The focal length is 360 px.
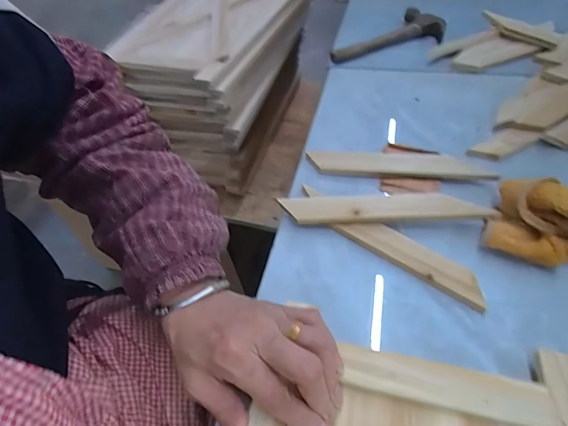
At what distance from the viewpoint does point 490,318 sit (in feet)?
0.936

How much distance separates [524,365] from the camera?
0.256 metres

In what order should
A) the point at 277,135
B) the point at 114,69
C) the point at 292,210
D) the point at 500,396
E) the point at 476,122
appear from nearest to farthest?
the point at 500,396, the point at 114,69, the point at 292,210, the point at 476,122, the point at 277,135

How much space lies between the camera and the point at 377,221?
1.115 ft

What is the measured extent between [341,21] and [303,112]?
23.0 centimetres

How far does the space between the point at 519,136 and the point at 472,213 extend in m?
0.152

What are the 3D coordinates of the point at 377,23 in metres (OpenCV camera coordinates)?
(0.222, -0.450, 0.854)

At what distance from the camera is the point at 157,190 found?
270 mm

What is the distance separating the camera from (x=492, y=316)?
0.937 feet

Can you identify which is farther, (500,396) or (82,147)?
(82,147)

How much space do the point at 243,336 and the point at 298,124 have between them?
0.720 m

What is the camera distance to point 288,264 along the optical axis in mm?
339

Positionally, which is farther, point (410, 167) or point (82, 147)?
point (410, 167)

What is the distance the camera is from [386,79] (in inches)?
20.15

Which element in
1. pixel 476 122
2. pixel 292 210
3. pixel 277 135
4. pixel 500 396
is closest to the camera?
pixel 500 396

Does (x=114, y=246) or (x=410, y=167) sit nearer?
(x=114, y=246)

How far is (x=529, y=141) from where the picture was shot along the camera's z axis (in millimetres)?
398

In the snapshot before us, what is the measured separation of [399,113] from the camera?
471mm

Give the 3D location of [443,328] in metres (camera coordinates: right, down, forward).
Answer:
(0.126, 0.092, 0.284)

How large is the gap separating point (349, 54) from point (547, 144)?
29.8 cm

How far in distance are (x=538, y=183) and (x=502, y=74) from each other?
0.261m

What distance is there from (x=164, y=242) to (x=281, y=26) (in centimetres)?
60.4

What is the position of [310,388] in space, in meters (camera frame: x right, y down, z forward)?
(0.016, 0.107, 0.218)
